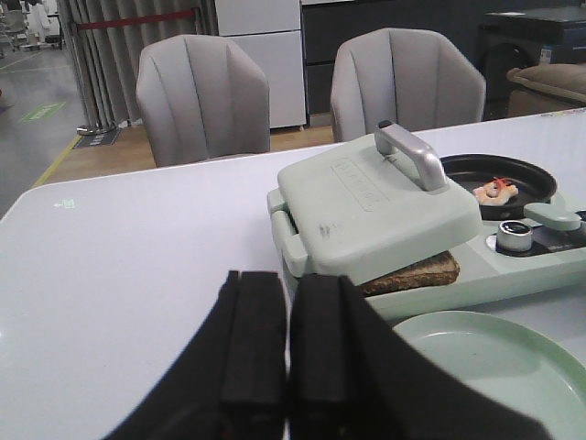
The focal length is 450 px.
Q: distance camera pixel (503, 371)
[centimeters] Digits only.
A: 39.8
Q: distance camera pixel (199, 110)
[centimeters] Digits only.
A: 175.5
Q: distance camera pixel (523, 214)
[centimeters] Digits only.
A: 52.1
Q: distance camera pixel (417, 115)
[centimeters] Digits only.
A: 146.6
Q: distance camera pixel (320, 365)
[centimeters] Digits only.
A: 8.4
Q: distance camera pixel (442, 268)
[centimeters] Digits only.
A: 42.2
